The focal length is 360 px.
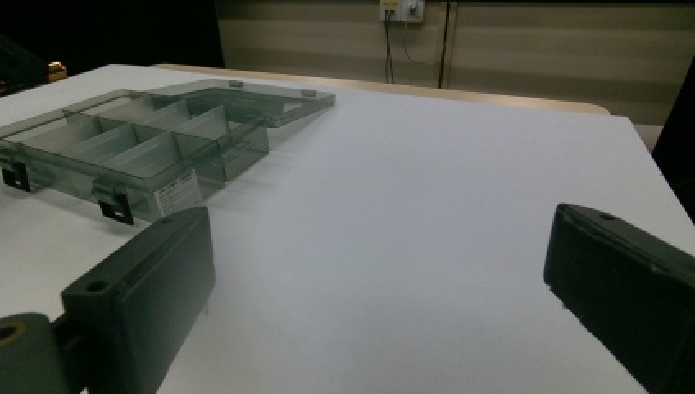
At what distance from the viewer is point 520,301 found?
0.616 feet

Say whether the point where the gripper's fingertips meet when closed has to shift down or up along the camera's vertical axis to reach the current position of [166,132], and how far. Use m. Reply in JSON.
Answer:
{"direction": "up", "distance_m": 0.057}

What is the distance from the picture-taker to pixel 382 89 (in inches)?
21.49

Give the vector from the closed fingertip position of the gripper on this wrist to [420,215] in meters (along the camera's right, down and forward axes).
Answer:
(0.043, 0.007, 0.138)

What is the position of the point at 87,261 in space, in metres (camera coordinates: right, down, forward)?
(-0.162, 0.041, 0.221)

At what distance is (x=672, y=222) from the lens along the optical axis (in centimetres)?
23.6

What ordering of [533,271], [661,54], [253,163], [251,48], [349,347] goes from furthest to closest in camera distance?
[251,48] > [661,54] > [253,163] > [533,271] > [349,347]

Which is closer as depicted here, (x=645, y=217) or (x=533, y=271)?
(x=533, y=271)

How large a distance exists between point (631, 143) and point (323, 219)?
0.299 meters

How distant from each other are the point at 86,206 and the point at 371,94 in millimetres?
332

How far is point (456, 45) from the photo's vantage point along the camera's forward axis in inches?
56.49

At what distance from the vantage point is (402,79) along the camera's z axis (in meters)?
1.557

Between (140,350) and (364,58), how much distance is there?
5.334 feet

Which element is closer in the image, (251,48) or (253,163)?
(253,163)

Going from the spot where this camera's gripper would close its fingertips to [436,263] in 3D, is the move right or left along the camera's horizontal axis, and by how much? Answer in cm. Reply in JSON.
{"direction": "right", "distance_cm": 4.5}

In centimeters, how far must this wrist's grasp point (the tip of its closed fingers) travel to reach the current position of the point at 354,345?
8.7

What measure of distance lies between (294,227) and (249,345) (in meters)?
0.089

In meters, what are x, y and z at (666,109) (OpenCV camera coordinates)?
(1.202, -0.328, 1.331)

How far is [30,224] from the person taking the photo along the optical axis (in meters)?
0.255

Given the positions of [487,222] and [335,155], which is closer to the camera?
[487,222]

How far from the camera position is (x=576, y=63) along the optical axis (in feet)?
4.401

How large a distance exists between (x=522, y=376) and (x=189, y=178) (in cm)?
22.8

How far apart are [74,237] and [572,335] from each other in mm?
306

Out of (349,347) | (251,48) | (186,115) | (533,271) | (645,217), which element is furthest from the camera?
(251,48)

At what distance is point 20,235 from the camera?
245mm

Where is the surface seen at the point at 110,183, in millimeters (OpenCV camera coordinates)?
(-158, -9, 236)

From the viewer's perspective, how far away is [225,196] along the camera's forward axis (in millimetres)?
278
